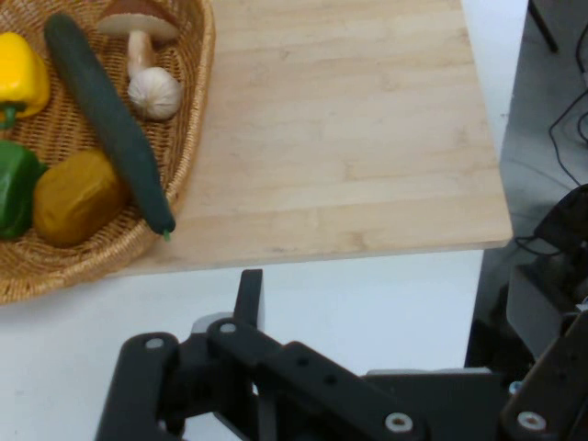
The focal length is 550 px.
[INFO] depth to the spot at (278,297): 19 in.
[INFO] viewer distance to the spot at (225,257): 20 in.
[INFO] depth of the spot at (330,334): 19 in.
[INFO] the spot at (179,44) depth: 24 in.
